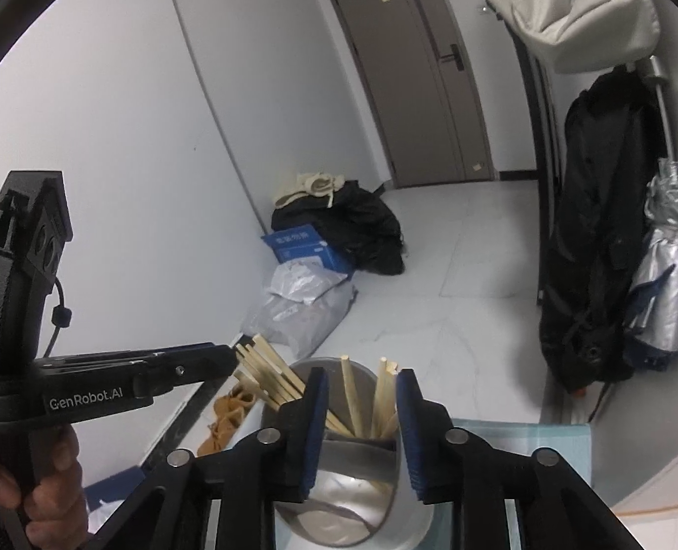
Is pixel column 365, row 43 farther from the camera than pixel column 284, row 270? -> yes
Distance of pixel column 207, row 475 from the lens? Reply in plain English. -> 0.07 metres.
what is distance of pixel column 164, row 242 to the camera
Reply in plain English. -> I'd estimate 0.97 metres.
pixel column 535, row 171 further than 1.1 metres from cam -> yes
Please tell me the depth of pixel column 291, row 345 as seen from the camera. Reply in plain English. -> It's about 1.07 metres away.
